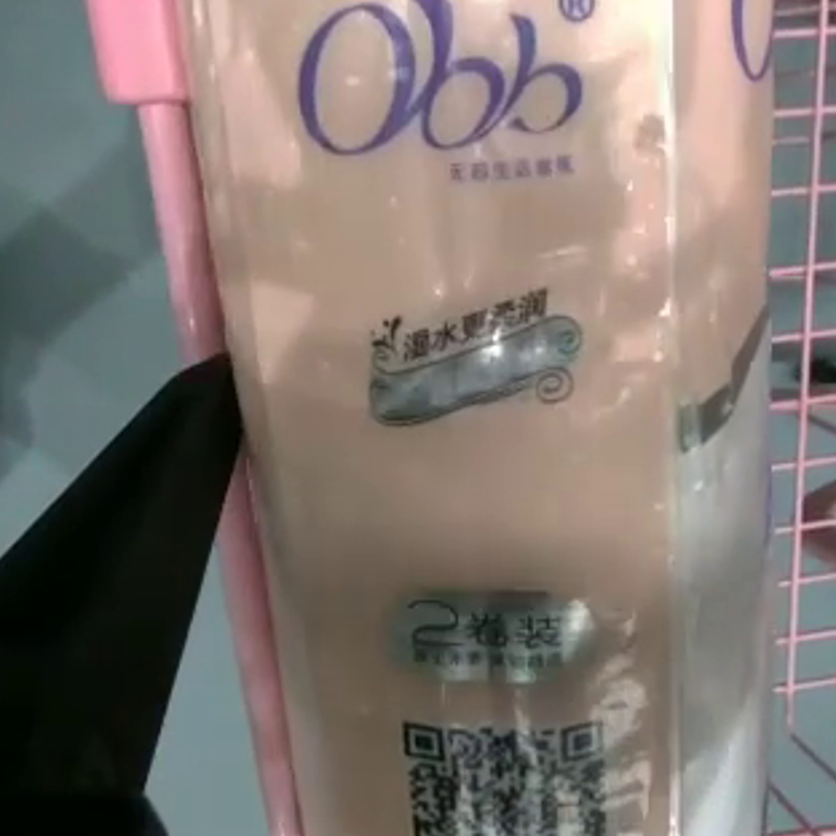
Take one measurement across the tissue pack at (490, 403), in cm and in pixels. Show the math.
True span ≈ 6.8 cm
Edges: (239, 403), (767, 403)
Span in the image = 767 - 239 = 528 px
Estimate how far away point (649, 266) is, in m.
0.097
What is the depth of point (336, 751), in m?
0.127
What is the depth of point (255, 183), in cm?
10.1
